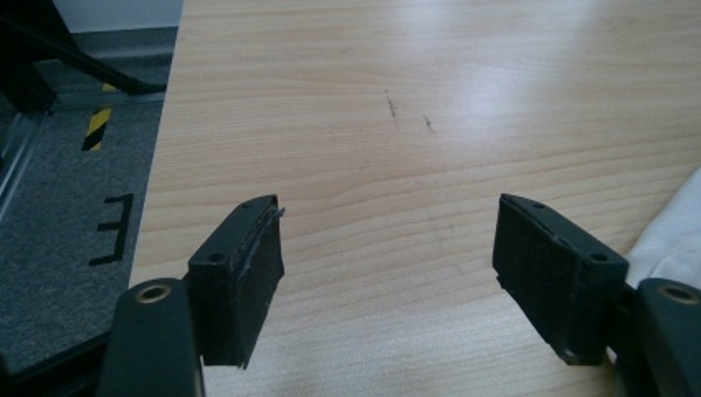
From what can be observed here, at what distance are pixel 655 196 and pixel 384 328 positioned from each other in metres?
0.179

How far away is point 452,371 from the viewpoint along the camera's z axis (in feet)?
0.479

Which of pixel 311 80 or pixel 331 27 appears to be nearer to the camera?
pixel 311 80

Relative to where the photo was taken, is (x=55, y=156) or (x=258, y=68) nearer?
(x=258, y=68)

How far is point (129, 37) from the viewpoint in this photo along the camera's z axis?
49.03 inches

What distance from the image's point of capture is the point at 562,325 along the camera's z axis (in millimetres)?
73

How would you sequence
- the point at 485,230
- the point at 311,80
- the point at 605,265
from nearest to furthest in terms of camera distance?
the point at 605,265 < the point at 485,230 < the point at 311,80

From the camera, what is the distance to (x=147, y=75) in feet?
4.056

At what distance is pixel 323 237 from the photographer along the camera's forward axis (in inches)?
7.20

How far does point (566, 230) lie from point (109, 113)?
56.14 inches

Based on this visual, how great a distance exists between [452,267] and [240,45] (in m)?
0.239

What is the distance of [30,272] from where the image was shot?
84.9 centimetres

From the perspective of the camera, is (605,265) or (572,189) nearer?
(605,265)

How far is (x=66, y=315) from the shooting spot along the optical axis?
791mm

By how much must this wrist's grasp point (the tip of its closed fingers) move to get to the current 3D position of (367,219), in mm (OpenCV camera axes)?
(-1, 3, 77)

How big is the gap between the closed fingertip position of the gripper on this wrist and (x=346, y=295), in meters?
0.064

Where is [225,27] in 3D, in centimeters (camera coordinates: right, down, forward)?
(-10.7, -14.7, 30.6)

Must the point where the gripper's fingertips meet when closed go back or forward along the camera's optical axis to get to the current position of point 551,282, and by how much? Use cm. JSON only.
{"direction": "back", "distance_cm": 3.7}

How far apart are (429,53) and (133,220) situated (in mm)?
928

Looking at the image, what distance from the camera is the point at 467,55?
29.0 centimetres

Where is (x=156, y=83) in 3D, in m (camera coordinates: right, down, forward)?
(-0.663, -0.393, 1.215)

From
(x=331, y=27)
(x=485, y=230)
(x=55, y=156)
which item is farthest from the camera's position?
(x=55, y=156)

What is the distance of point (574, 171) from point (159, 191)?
0.244 meters

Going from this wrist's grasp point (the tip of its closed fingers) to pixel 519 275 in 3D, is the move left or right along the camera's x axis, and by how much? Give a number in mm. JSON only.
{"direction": "right", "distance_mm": 32}

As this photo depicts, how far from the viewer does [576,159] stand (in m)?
0.222

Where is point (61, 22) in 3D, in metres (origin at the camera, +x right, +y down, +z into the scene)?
(-0.922, -0.563, 1.138)

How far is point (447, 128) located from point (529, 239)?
0.163 meters
